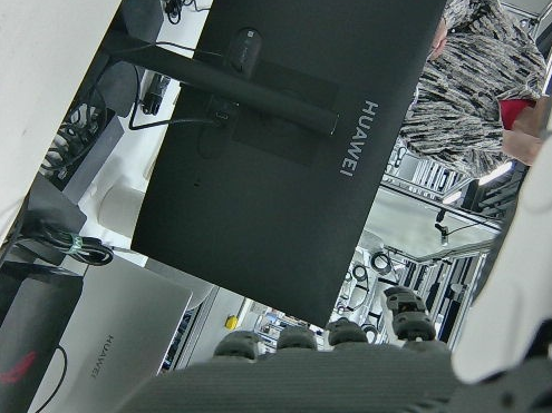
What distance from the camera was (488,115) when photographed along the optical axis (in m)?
1.347

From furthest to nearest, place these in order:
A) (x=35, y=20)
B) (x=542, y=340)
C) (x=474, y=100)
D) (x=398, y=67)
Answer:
1. (x=474, y=100)
2. (x=398, y=67)
3. (x=35, y=20)
4. (x=542, y=340)

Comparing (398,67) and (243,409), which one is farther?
(398,67)

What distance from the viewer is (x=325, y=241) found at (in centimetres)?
71.4

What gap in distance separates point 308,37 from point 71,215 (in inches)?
16.20

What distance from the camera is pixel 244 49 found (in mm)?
733

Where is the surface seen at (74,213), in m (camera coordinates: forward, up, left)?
(0.739, -0.009, 0.282)

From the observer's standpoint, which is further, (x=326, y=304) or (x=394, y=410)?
(x=326, y=304)

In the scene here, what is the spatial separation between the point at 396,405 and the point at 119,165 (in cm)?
85.6

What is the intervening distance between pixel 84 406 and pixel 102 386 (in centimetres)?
4.6

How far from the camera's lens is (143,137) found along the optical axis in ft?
3.101

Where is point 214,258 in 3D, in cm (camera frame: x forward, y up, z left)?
(74.8, -7.5, 8.8)

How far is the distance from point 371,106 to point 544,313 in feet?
2.112

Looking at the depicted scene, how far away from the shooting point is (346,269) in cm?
71.3

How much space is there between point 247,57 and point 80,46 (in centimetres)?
26.0

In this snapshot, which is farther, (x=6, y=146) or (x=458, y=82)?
(x=458, y=82)

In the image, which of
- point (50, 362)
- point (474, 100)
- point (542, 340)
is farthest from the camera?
point (474, 100)

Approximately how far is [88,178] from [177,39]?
0.284 meters

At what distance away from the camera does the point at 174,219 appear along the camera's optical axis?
0.761 meters

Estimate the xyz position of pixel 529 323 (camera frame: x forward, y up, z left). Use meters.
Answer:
(0.081, -0.019, -0.041)

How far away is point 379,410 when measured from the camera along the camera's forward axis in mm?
97

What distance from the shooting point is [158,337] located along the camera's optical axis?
32.52 inches

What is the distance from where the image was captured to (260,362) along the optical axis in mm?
117
